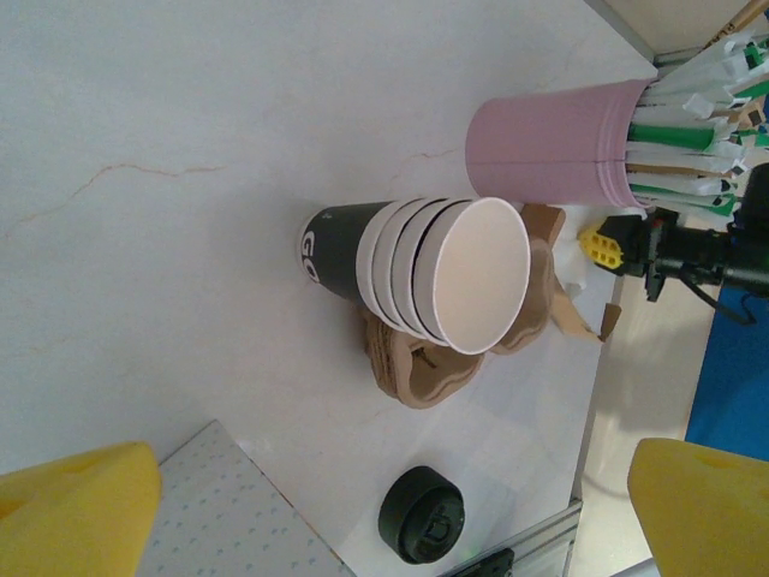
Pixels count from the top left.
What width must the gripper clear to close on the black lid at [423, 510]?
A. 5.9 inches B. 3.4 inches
B
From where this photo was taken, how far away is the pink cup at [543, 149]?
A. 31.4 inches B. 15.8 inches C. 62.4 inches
B
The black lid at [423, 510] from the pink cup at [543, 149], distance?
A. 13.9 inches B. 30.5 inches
A
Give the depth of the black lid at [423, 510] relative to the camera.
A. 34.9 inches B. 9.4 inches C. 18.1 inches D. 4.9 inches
C
